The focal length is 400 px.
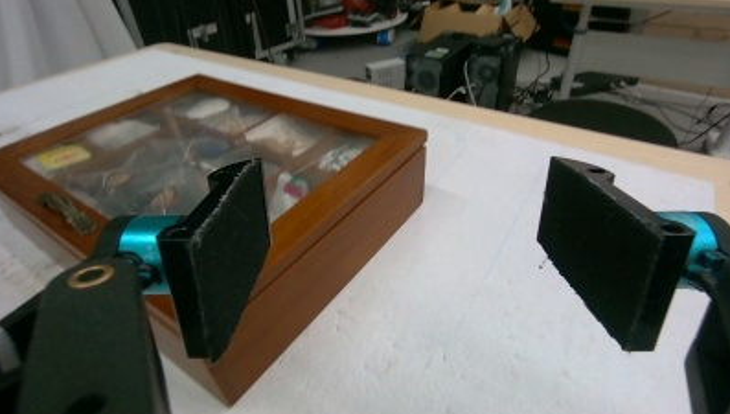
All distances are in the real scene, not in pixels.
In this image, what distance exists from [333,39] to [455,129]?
2.903 meters

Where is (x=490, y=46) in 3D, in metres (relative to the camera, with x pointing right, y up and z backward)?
(0.544, 0.695, -1.718)

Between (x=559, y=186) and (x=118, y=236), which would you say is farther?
(x=559, y=186)

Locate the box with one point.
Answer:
(287,207)

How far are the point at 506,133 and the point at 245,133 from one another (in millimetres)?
248

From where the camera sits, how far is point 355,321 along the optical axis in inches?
9.13

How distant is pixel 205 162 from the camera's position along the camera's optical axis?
0.280m

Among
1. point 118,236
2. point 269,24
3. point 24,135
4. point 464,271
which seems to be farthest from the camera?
point 269,24

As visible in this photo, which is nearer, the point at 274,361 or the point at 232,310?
the point at 232,310

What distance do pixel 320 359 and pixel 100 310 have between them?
0.548 ft

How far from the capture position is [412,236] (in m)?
0.285

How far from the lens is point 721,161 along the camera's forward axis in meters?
0.368

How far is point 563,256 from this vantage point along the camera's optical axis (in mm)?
104

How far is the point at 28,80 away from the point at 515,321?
1876 millimetres

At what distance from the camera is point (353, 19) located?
2.877m

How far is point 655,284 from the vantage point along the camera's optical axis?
74mm

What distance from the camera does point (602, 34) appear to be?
1.444 meters

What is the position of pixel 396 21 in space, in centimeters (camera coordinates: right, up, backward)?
(23.3, 138.0, -295.1)
